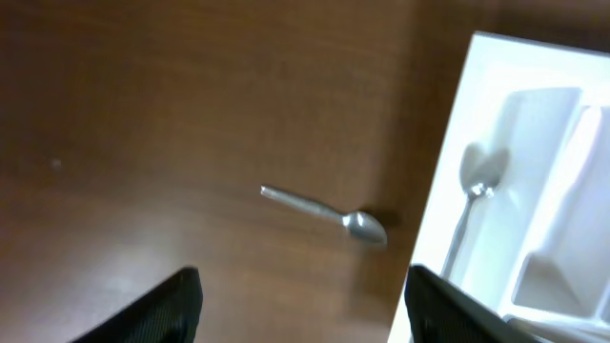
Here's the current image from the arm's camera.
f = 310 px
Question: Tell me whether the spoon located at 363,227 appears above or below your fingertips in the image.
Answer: Above

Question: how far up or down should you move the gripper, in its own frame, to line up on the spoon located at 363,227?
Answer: Down: 118 mm

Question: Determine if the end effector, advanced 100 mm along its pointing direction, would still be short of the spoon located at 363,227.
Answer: Yes

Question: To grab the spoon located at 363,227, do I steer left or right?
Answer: Right

